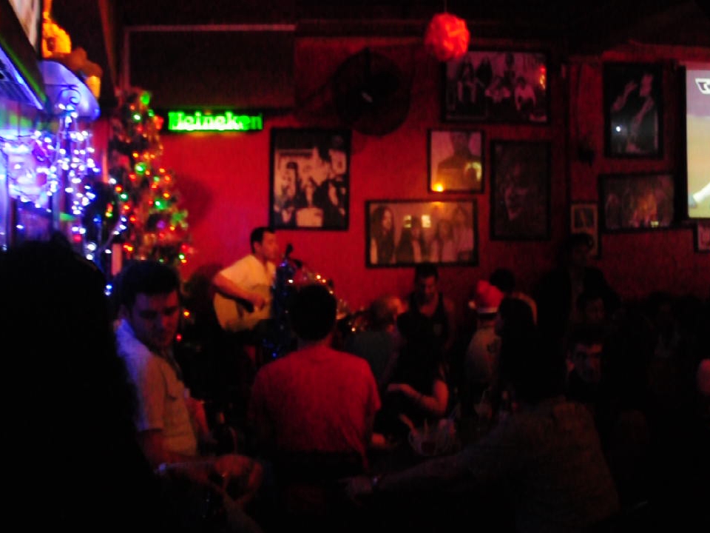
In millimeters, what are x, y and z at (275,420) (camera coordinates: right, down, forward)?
(-264, 513, 2985)

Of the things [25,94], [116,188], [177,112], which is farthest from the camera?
[177,112]

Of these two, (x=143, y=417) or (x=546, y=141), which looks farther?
(x=546, y=141)

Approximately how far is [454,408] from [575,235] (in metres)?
3.38

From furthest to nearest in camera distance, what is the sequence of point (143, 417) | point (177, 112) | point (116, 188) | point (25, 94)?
point (177, 112) > point (116, 188) > point (25, 94) > point (143, 417)

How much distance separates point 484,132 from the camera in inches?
295

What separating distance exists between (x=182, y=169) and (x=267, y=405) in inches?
183

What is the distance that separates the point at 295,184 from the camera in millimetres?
7355

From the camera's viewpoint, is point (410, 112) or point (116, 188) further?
point (410, 112)

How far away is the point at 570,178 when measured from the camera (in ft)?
24.8

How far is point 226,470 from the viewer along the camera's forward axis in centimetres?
202

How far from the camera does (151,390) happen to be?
2.43 meters

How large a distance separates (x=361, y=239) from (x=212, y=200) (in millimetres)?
1254

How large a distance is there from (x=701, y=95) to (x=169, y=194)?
4.61 meters

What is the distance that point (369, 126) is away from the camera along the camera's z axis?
288 inches

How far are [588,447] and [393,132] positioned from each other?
17.0ft

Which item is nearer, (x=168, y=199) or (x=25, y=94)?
(x=25, y=94)

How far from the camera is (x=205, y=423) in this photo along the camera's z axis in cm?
307

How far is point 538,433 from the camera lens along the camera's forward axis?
252 centimetres

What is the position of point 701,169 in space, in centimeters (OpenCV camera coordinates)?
(299, -83, 759)

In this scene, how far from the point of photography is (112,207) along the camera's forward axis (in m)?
5.36

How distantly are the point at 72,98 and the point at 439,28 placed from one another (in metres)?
2.34

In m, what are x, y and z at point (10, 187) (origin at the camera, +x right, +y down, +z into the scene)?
(-1.44, -0.33, 3.82)
